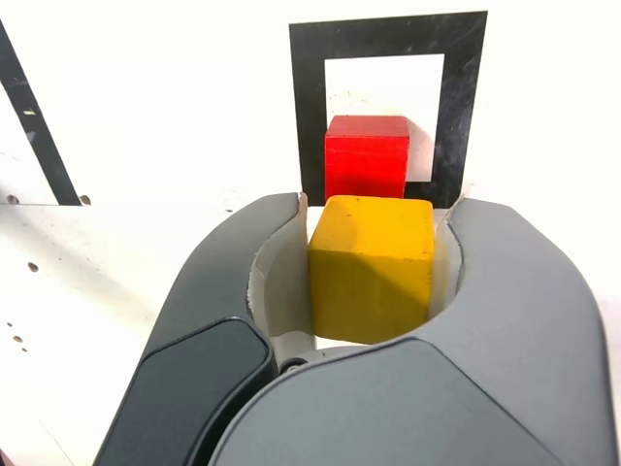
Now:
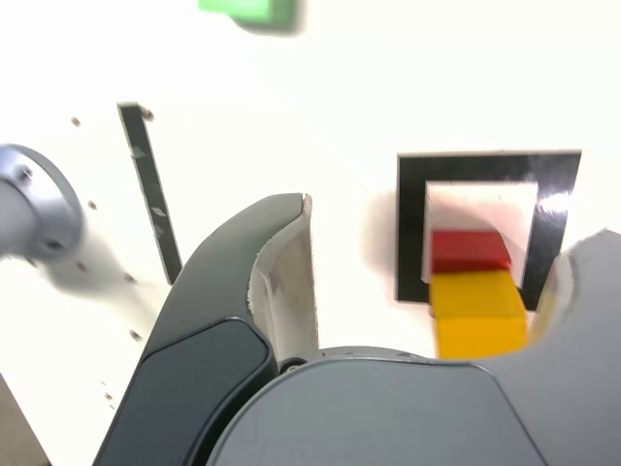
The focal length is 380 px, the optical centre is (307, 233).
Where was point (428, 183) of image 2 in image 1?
[327, 62]
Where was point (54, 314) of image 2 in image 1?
out of view
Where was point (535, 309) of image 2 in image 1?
[446, 205]
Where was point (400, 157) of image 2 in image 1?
[292, 27]
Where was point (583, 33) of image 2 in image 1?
out of view
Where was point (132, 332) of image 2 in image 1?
[31, 264]
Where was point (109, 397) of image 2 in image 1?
[19, 340]
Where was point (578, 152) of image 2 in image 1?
[484, 13]
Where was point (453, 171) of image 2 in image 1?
[351, 43]
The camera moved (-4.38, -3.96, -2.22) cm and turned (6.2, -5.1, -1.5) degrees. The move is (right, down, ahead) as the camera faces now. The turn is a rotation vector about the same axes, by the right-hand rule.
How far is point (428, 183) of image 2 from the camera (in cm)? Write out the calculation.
Same point in image 1: (327, 62)
Lens distortion: small
Without the rotation = (327, 62) rotated by (-6.2, 5.1, 1.5) degrees = (363, 109)
Shift in y = 109 − 183 = -74 px
Pixels from centre = 109 − 233 = -124 px
Depth = (focal length × move down − pixels from centre × move ahead) / shift = (380 × (-3.96) − (-124) × (-2.22)) / (-74) = (-1504.8 − 275.28) / (-74) = -1780.08 / (-74) = 24.1 cm
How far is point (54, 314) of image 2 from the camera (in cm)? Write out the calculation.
Same point in image 1: out of view, so can't triangulate
Estimated depth ≈ 38.3 cm
